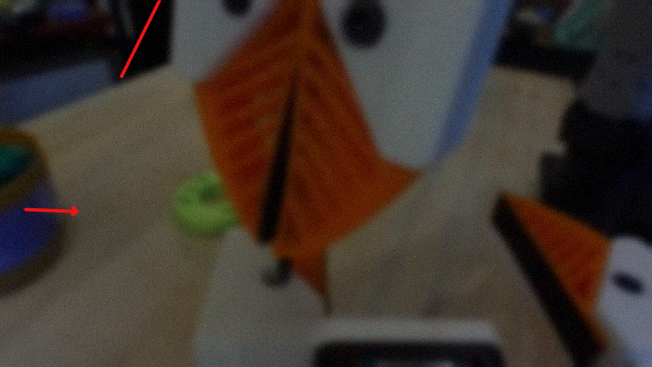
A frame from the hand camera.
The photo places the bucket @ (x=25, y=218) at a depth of 29.8 centimetres.
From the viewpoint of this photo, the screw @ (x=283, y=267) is 12.9 centimetres away.
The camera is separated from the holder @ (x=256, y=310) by 11.8 centimetres.
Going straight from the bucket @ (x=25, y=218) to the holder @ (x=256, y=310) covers 28.2 centimetres.
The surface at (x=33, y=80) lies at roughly 127.8 centimetres from the camera.
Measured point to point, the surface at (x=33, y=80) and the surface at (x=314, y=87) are 156.6 centimetres apart.
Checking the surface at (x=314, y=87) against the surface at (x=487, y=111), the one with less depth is the surface at (x=314, y=87).
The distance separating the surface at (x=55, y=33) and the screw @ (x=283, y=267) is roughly 151.1 centimetres.
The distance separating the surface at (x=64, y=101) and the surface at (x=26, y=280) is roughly 127.9 centimetres.
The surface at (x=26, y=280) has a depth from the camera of 32.7 centimetres.
